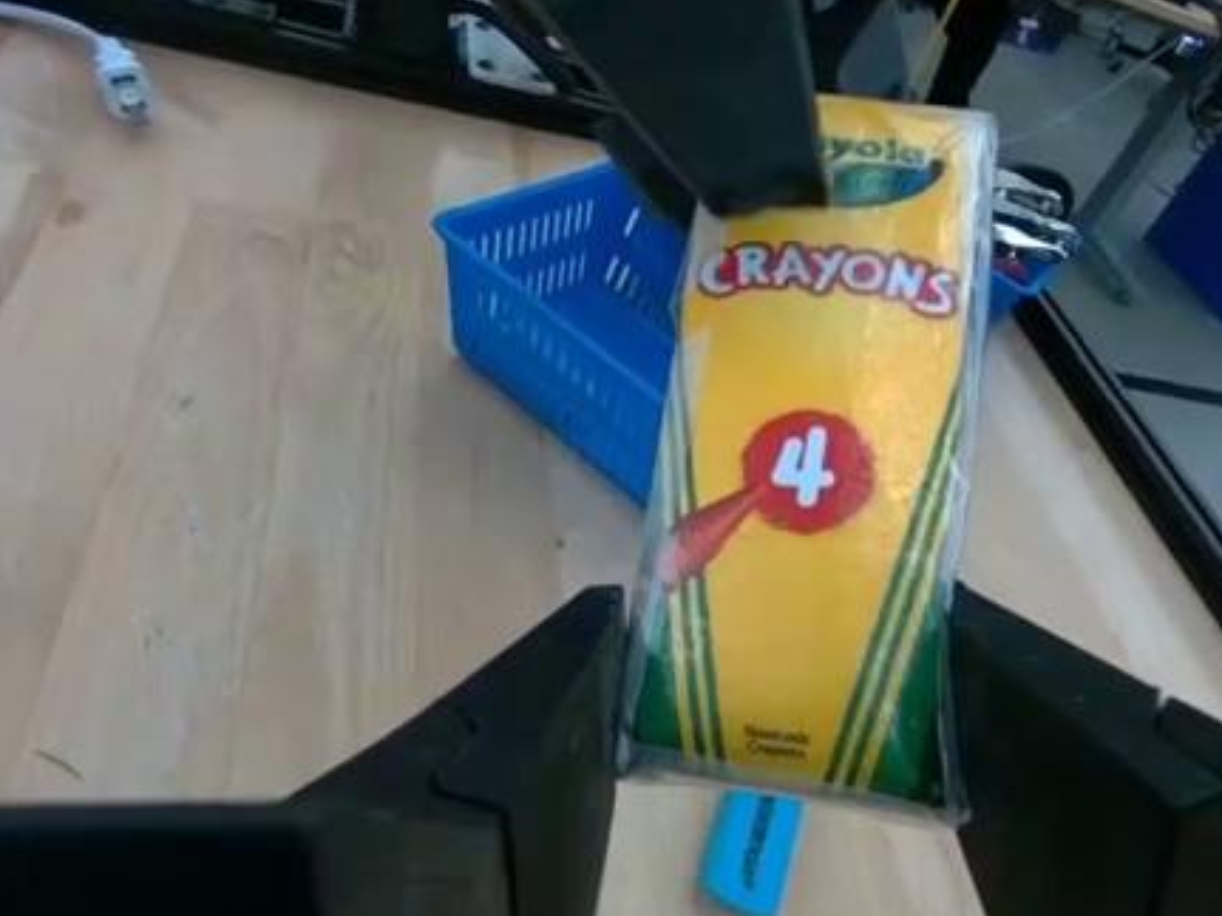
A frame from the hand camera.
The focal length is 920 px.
- So the gripper opens to 0.014 m. Is the yellow crayon box at (x=783, y=679) too wide for it?
A: Yes B: No
- A
- For the yellow crayon box at (x=783, y=679) to reach the blue eraser, which vertical direction in the image does it need to move?
A: down B: up
- A
- is the blue eraser farther from the camera than the yellow crayon box at (x=783, y=679) or closer? pick one please
A: farther B: closer
- A
